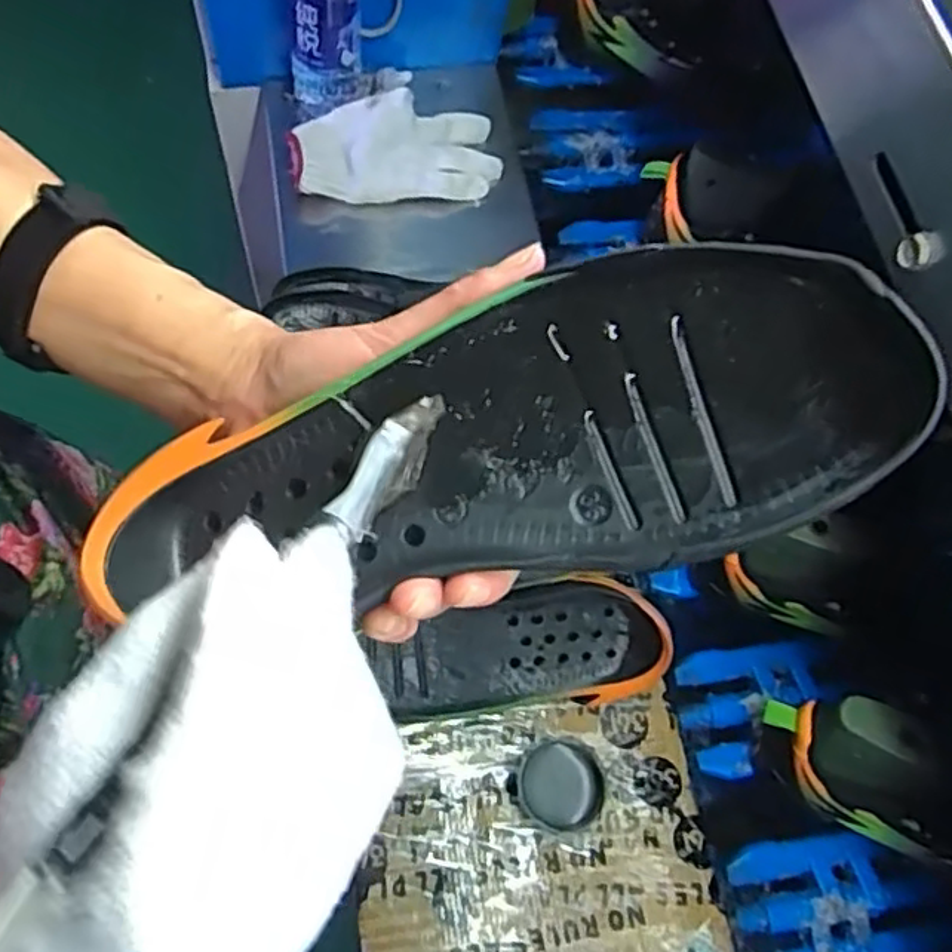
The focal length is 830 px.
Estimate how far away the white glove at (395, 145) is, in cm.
75.5
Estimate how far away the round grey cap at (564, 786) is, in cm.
57.4
